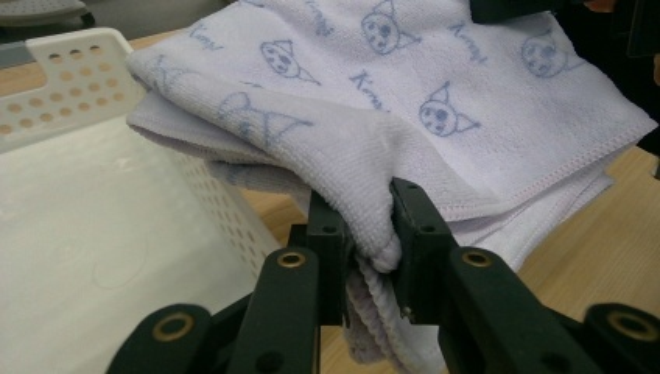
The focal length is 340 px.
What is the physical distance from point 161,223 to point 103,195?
5.9 centimetres

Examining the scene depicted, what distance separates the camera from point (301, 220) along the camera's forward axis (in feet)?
0.92

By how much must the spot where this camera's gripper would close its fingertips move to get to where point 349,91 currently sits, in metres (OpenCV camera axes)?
(-0.001, -0.052, 0.044)

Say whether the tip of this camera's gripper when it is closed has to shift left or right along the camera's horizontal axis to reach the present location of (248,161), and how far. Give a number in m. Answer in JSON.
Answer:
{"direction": "left", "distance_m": 0.039}

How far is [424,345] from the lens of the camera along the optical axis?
94 millimetres

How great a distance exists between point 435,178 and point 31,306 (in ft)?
0.86

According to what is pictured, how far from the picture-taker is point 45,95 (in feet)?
0.95

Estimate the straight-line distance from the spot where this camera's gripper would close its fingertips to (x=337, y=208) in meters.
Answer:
0.03

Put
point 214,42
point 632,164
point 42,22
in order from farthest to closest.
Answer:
1. point 42,22
2. point 632,164
3. point 214,42

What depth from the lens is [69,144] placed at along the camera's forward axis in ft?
1.01

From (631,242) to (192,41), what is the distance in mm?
370

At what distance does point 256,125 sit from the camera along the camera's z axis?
0.312ft

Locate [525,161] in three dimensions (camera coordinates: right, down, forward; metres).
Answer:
(0.089, -0.012, 0.154)

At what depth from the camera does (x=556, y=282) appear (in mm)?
261

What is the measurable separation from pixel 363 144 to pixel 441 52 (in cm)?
10.0

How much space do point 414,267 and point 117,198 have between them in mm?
277

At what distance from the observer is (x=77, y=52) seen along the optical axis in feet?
0.93

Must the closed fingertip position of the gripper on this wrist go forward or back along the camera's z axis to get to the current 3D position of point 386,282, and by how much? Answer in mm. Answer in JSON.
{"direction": "back", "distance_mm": 21}

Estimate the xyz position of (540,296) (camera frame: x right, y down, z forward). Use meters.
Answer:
(0.159, 0.083, 0.253)

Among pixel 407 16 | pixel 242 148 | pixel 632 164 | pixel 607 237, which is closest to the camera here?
pixel 242 148

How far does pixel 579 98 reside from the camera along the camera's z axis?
0.544 feet

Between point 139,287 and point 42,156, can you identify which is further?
point 42,156

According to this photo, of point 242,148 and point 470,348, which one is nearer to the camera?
point 470,348

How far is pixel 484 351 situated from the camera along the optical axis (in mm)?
55

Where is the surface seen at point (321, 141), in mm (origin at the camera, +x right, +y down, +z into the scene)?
(-3, -13, 96)

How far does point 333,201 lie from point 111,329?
20.5cm

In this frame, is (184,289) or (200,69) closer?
(200,69)
